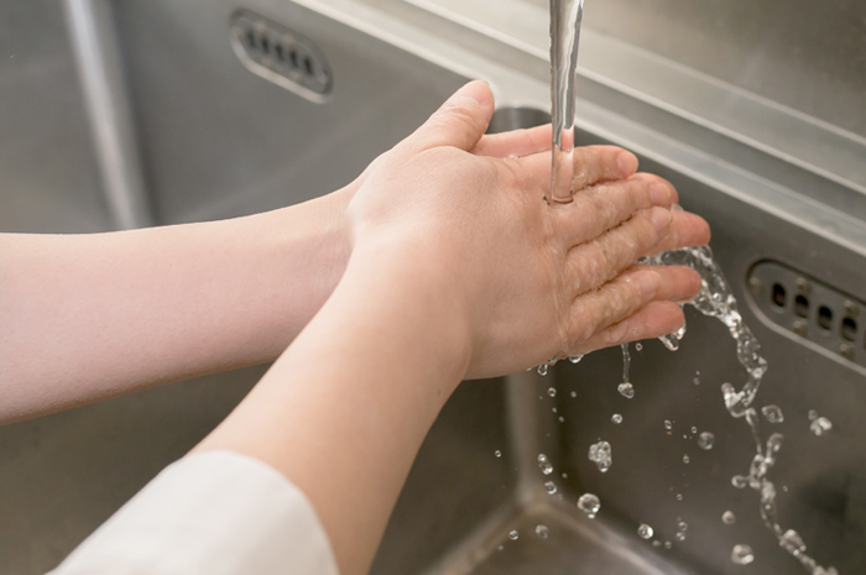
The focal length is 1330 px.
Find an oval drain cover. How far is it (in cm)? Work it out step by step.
Position in the image: (281, 56)
Opposite edges: (230, 21), (330, 90)
Apparent size = sqrt((330 - 230)**2 + (90 - 21)**2) = 121 px
Actual size ~ 6.5 cm
Distance from the camera = focal length * actual size / apparent size = 1330 * 6.5 / 121 = 71.4 cm
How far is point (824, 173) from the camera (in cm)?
55.2
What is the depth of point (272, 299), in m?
0.540
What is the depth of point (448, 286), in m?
0.465
